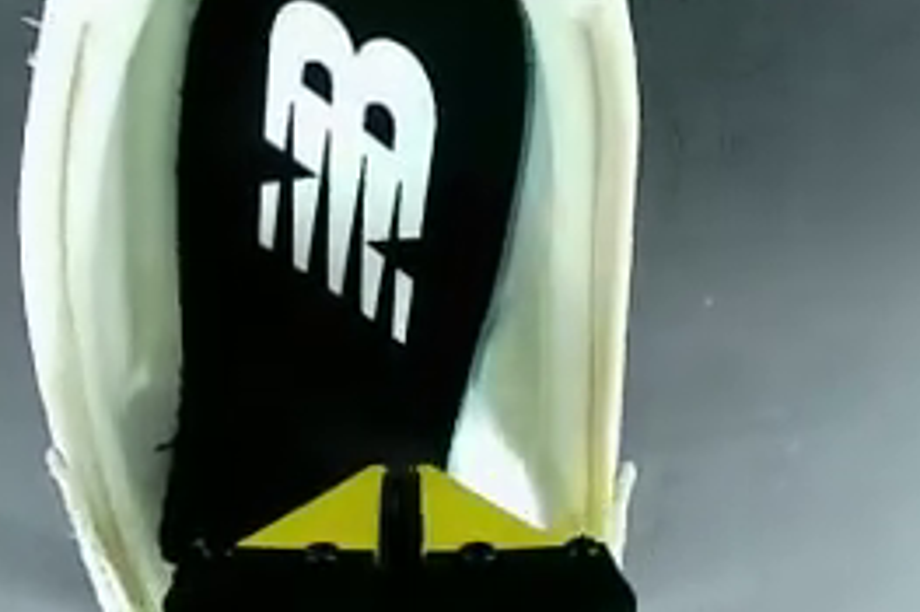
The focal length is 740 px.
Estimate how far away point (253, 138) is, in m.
0.122
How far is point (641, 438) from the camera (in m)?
0.204
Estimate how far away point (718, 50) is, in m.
0.166
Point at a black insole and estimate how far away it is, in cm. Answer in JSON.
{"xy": [351, 117], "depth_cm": 11.9}
